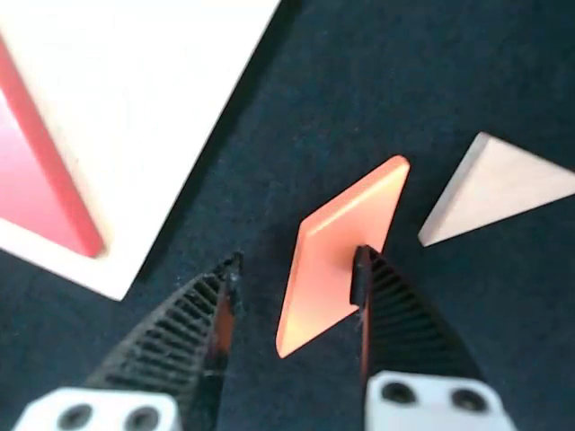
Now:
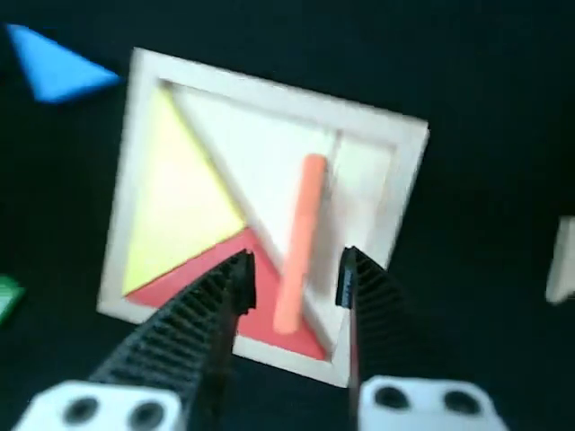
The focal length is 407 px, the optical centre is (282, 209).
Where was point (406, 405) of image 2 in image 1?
on the gripper
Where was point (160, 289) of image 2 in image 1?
out of view
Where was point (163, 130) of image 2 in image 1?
out of view
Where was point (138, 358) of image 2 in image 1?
on the gripper
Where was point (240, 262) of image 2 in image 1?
on the gripper
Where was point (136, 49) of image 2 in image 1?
out of view
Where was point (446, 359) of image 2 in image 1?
on the gripper
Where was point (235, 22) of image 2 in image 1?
out of view
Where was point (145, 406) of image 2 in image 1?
on the gripper
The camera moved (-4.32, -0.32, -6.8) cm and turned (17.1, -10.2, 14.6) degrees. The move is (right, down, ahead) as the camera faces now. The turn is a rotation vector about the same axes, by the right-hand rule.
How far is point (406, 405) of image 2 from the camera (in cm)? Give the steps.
Same point in image 1: it moves with the camera, so can't triangulate
Estimated depth: about 7.5 cm
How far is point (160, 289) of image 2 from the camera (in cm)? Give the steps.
Same point in image 1: out of view, so can't triangulate
Estimated depth: about 19.9 cm
